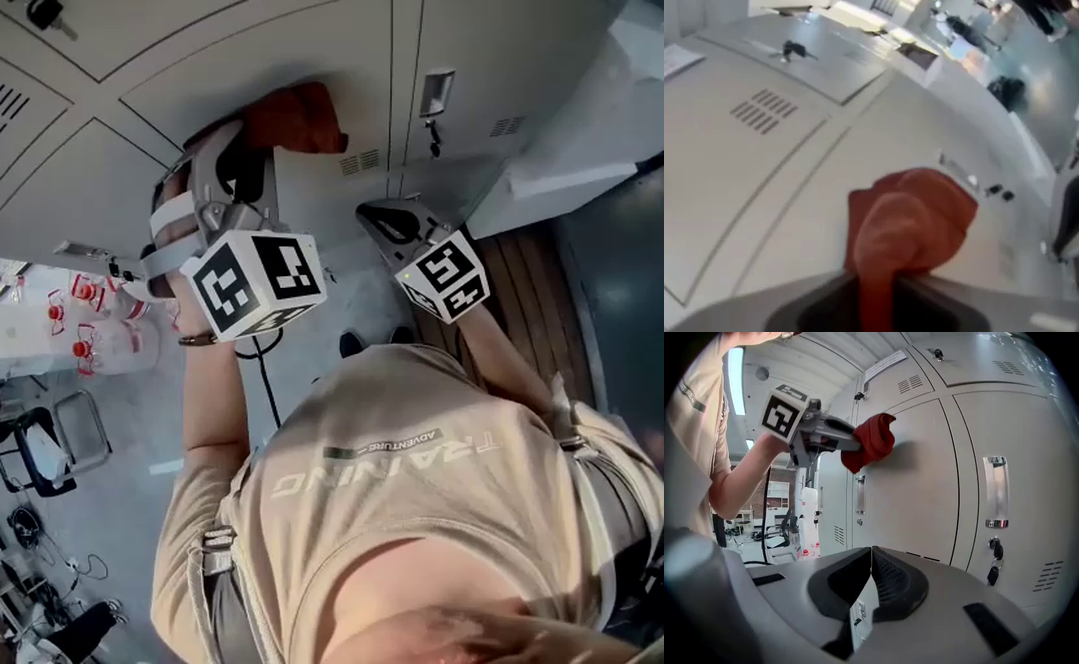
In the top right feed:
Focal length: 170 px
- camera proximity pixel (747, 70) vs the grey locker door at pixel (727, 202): the grey locker door at pixel (727, 202)
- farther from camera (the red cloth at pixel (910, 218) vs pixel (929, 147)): pixel (929, 147)
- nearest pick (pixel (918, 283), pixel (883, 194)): pixel (918, 283)
